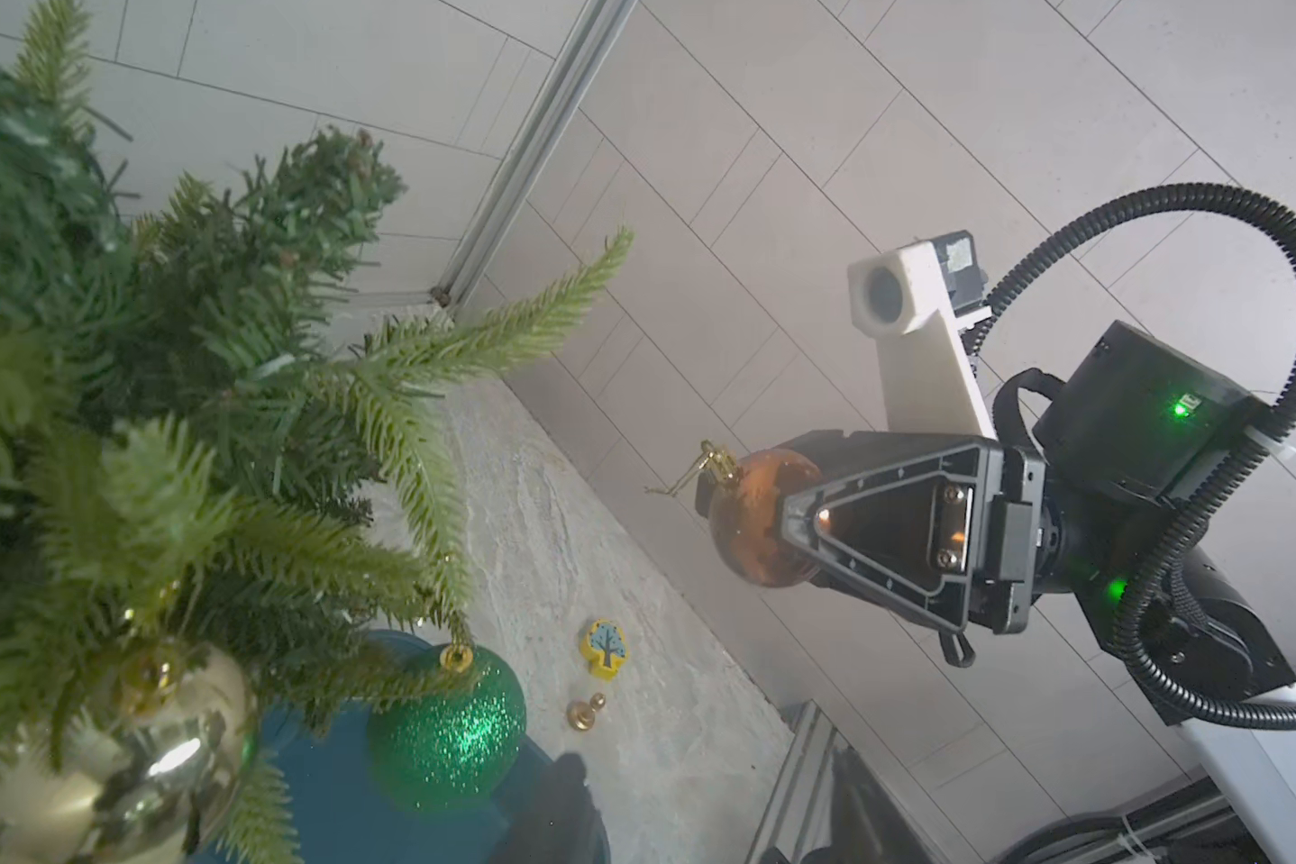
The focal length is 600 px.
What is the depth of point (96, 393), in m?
0.15
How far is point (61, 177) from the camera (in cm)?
14.4
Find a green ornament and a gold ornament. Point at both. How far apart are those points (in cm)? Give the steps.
Green ornament: pixel (444, 744), depth ~ 21.2 cm
Gold ornament: pixel (66, 834), depth ~ 13.5 cm
Offset in the image plane ~ 5.5 cm
Depth offset = 21.2 - 13.5 = 7.7 cm
Straight-line distance = sqrt(offset in the image plane**2 + depth offset**2) = sqrt(5.5**2 + 7.7**2) = 9.5 cm
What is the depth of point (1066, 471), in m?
0.29
